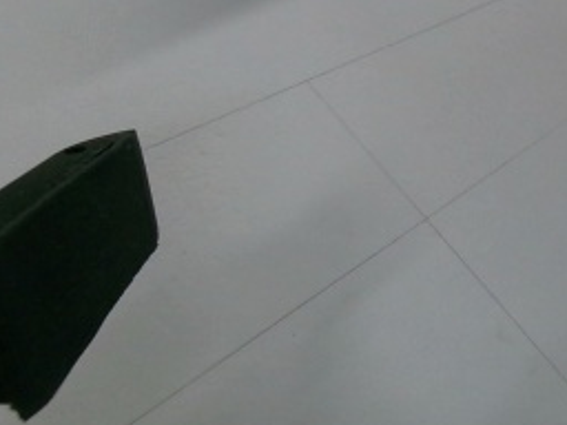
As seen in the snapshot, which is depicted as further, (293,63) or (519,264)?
(293,63)

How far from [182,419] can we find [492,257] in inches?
5.44

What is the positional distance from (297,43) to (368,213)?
0.106 metres

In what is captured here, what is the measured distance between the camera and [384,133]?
0.230 meters

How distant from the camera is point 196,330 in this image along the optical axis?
0.178 m

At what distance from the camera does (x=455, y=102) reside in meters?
0.244

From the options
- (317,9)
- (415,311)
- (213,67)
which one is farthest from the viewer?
(317,9)

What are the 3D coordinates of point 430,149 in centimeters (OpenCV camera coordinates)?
(7.2, -3.1, 22.7)

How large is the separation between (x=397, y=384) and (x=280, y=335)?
47 millimetres

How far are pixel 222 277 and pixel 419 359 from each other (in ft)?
0.266

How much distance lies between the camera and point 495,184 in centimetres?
22.1

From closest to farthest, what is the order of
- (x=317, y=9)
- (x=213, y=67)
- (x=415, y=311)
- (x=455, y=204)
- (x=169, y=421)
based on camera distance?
(x=169, y=421) → (x=415, y=311) → (x=455, y=204) → (x=213, y=67) → (x=317, y=9)

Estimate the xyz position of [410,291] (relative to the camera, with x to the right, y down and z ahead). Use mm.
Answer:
(52, 32, 192)

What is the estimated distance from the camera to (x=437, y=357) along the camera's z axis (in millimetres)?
180

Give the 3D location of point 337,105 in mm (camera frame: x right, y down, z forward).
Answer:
(27, -54, 236)

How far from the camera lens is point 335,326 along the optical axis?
18.3cm

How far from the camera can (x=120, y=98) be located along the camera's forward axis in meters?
0.225

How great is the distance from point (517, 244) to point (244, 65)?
157mm

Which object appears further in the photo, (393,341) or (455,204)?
(455,204)

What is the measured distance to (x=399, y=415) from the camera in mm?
169

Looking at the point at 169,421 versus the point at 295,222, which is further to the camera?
the point at 295,222

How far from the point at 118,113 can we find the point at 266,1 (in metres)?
0.108

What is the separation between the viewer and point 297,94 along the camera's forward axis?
23.6 centimetres
